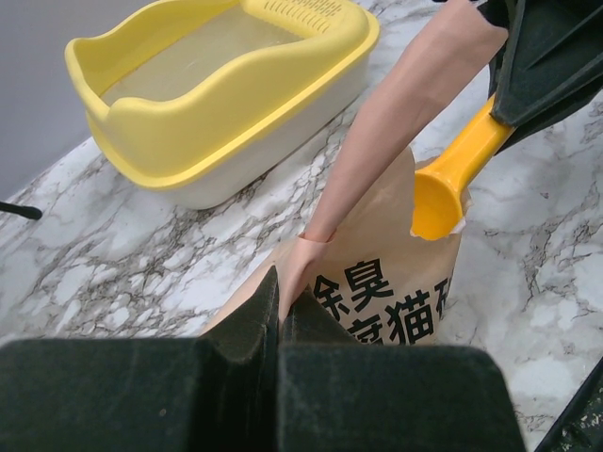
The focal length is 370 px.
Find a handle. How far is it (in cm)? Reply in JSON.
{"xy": [467, 154], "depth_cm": 20.4}
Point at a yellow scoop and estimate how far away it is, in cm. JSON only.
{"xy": [440, 183], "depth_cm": 20.2}
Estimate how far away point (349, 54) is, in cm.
42.2
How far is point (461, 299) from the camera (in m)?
0.33
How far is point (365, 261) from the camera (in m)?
0.16
